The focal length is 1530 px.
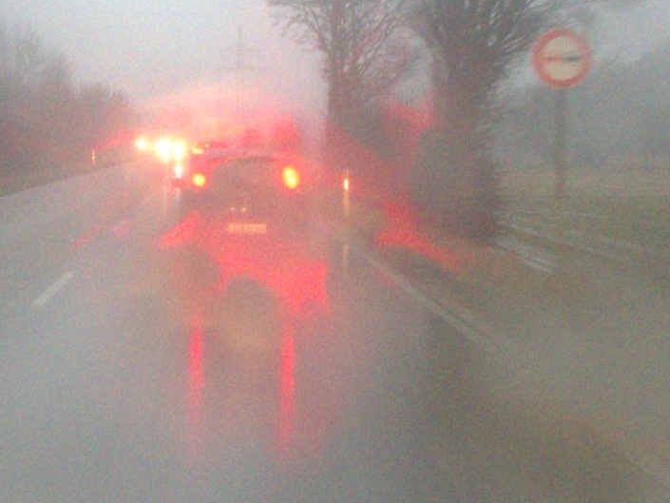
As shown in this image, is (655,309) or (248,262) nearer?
(655,309)

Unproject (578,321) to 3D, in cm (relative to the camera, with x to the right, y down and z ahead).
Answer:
(214, 58, 1374)

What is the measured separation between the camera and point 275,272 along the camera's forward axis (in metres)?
18.3

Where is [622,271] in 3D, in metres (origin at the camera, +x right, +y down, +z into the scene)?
(2.84, 0.18, 15.41)

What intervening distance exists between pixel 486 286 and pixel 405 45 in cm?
276

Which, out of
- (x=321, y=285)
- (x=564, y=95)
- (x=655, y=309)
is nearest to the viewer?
(x=655, y=309)

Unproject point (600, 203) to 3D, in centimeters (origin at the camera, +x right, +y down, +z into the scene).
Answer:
(266, -47, 1563)

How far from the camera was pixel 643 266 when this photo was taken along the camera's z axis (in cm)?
1551

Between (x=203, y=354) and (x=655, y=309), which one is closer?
(x=655, y=309)

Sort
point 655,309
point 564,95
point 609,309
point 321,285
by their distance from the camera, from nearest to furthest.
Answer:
point 655,309 → point 609,309 → point 564,95 → point 321,285

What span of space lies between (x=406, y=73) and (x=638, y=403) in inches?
260

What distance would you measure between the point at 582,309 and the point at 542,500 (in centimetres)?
208

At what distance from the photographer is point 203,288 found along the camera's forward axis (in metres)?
18.2

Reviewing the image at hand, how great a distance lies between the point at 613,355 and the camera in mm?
11471

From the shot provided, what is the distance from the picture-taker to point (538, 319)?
1358 cm

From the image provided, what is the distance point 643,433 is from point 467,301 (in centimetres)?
683

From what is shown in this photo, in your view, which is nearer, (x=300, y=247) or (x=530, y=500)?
(x=530, y=500)

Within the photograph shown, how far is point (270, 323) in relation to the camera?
18321 mm

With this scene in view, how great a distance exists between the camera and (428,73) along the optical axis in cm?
1549

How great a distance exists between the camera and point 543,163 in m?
15.6

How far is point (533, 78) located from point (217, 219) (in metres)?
4.47

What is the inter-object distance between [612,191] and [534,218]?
82 cm

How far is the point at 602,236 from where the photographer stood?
1556 centimetres
